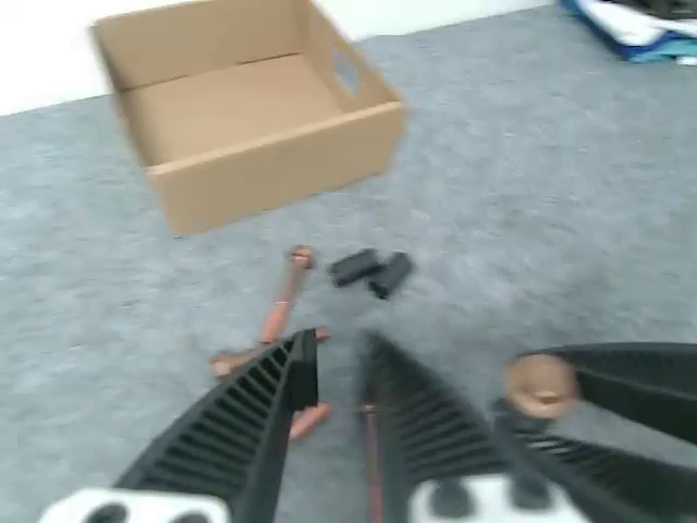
<question>Grasp planning: width of the copper bolt located at (540,380) in m?</question>
<answer>0.021 m</answer>
<question>How far does the camera sit from the copper bolt located at (540,380) in m?</question>
<answer>0.145 m</answer>
<question>Measure how far the cardboard box located at (253,111) and the copper bolt located at (540,380) are from each other. Use m.</question>
<answer>0.373 m</answer>
